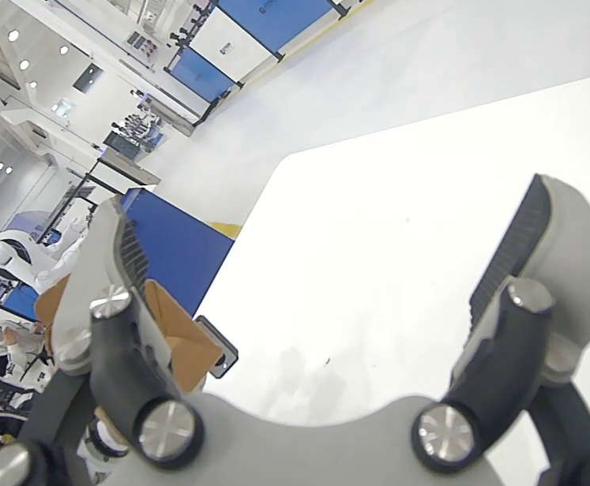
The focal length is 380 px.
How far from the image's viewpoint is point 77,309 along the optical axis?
9.0 centimetres

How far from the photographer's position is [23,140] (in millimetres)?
5890

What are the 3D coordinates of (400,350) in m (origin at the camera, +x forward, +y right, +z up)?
(0.427, 0.119, -0.114)

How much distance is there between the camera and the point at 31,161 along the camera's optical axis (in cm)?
606.1

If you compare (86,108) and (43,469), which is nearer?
(43,469)

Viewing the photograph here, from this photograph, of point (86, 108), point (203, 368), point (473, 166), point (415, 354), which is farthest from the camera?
point (86, 108)

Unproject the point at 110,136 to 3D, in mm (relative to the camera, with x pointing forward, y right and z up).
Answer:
(5633, -2756, 1610)

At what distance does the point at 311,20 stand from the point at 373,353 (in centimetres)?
456.9

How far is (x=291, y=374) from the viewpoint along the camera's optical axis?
1.785 ft

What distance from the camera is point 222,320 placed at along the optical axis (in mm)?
774

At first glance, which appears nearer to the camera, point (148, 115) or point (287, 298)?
point (287, 298)

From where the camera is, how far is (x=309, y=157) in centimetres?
85.3

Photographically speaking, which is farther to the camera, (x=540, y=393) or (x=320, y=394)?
(x=320, y=394)

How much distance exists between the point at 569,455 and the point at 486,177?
42.9cm

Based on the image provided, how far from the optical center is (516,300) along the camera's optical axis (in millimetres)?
74

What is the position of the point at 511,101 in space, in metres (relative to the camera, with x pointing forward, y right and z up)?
(0.465, 0.290, 0.183)

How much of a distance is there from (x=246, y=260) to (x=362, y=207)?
317 mm

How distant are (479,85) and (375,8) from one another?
7.153 ft

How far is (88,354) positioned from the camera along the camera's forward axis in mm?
83

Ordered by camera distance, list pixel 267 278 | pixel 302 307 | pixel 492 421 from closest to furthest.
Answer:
pixel 492 421 → pixel 302 307 → pixel 267 278

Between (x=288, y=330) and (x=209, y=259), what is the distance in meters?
1.23

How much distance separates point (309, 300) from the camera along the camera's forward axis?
1.946 ft

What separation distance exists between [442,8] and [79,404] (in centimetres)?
285.5
